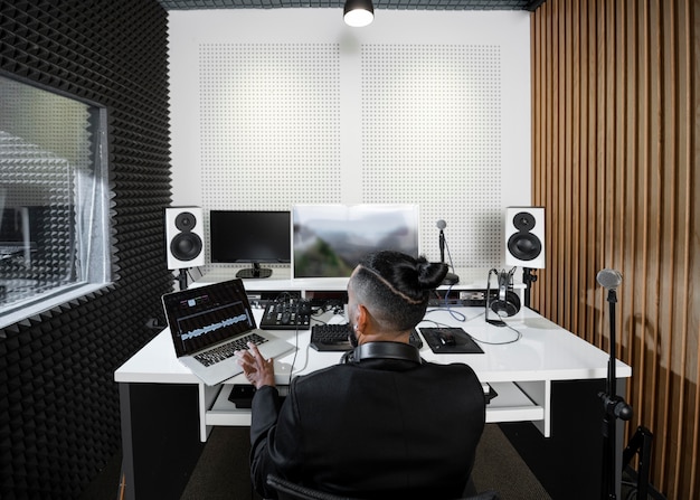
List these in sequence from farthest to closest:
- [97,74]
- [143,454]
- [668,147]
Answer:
[97,74], [668,147], [143,454]

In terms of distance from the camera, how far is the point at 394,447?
0.92 m

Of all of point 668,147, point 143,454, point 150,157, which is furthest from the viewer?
point 150,157

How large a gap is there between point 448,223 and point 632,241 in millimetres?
1387

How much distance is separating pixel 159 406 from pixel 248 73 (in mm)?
2567

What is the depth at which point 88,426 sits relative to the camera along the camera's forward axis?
2.19 m

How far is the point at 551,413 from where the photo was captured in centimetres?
186

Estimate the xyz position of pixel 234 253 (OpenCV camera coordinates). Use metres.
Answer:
(-0.84, 0.02, 3.03)

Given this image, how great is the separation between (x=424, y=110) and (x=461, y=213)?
2.87 ft

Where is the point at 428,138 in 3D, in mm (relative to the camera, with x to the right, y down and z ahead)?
(632, -896, 3330)

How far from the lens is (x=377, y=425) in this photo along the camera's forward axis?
3.00 ft

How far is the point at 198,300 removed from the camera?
1.79m

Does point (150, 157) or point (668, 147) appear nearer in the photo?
point (668, 147)

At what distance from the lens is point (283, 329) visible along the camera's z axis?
6.68 feet

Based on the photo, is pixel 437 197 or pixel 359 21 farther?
pixel 437 197

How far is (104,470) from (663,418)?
290 centimetres

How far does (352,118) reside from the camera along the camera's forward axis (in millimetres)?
3318

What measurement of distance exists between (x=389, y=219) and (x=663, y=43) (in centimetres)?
156

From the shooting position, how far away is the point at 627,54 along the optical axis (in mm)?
2213

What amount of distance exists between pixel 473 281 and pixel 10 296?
103 inches

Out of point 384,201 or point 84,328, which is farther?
point 384,201

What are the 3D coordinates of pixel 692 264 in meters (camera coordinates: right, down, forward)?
(1.51, 0.06, 1.83)

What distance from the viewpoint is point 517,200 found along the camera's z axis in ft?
11.1
